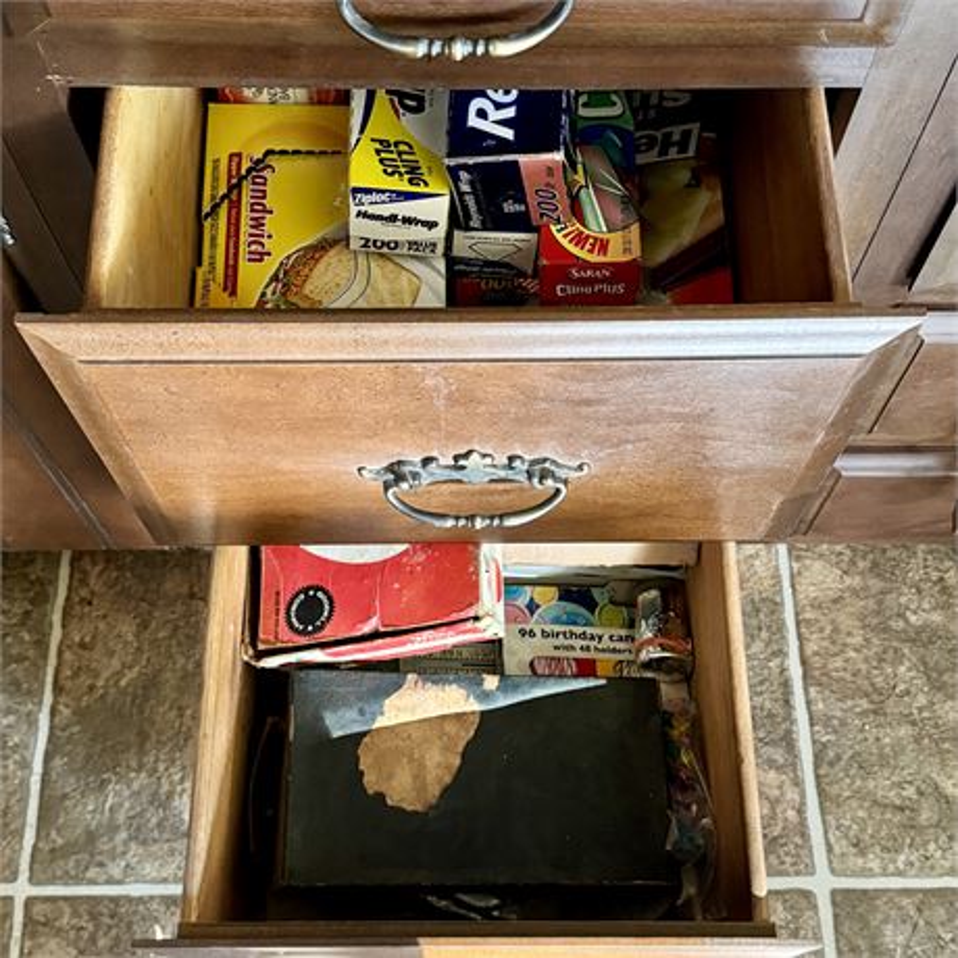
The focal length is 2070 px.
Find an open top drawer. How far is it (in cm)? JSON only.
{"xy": [471, 369], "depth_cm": 96.2}
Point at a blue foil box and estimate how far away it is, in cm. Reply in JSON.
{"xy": [509, 157], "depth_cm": 109.2}
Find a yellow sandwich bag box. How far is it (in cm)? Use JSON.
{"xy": [292, 217], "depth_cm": 115.5}
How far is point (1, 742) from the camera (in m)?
1.45
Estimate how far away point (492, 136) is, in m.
1.10
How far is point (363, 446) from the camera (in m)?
1.04
